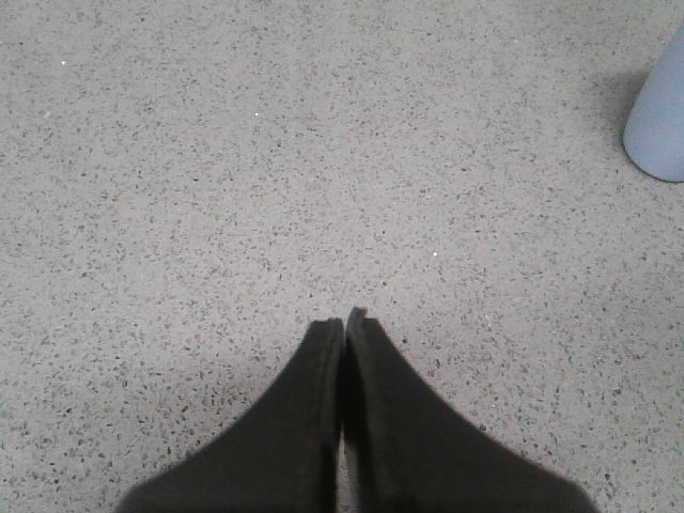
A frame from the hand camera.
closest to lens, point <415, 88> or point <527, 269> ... Point <527, 269>.
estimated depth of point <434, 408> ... 8.0 cm.
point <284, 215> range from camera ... 30.5 cm.
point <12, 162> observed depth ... 31.2 cm.
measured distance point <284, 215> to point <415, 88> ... 13.1 cm.
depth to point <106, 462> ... 24.0 cm.
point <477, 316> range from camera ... 28.2 cm.
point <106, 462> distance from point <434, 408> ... 21.5 cm.
